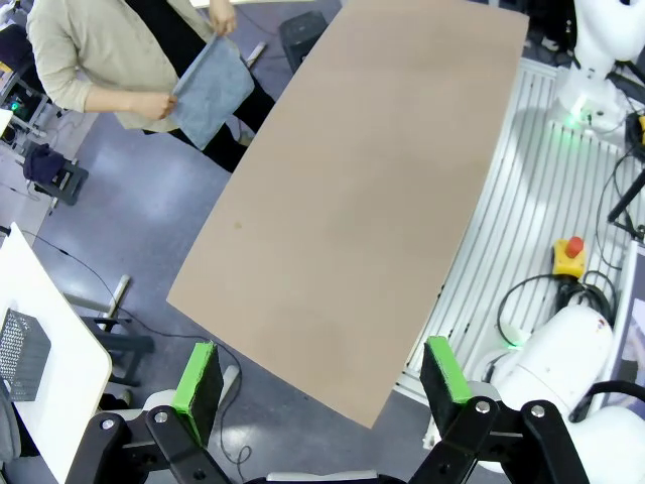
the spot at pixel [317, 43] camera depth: 101.0 cm
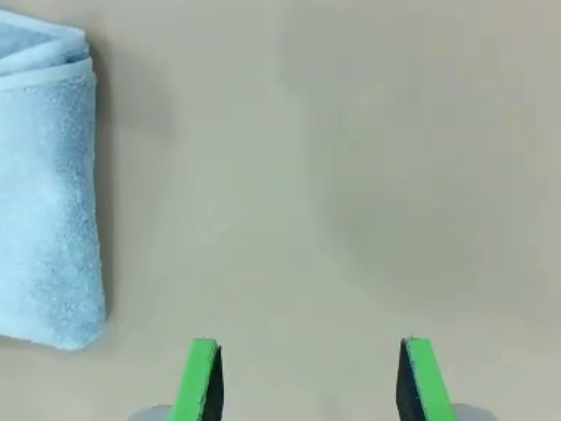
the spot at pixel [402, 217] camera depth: 29.0 cm
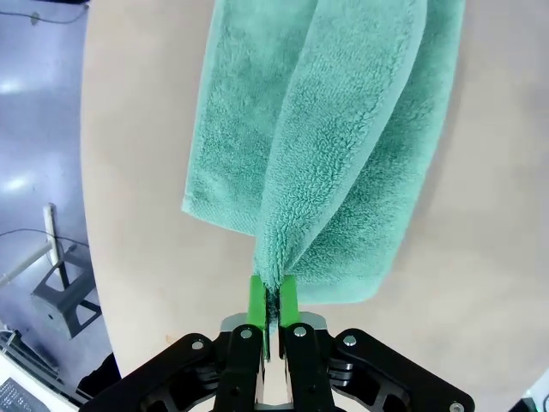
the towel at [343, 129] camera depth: 15.3 cm
